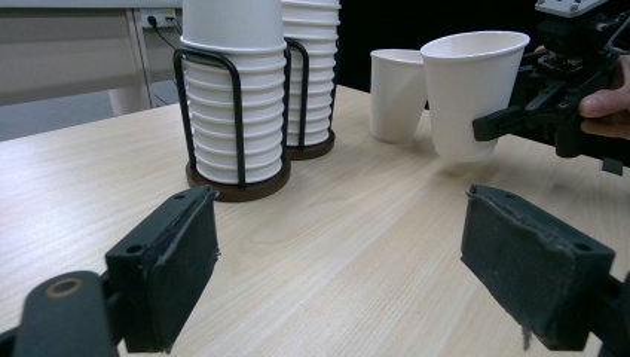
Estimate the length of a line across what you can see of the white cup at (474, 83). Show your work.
Physical size ≈ 13.0 cm
Endpoints: (474, 33), (474, 159)
Size in pixels = 159 − 33 = 126 px
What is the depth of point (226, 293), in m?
0.214
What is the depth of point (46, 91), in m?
1.314
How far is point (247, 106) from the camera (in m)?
0.261
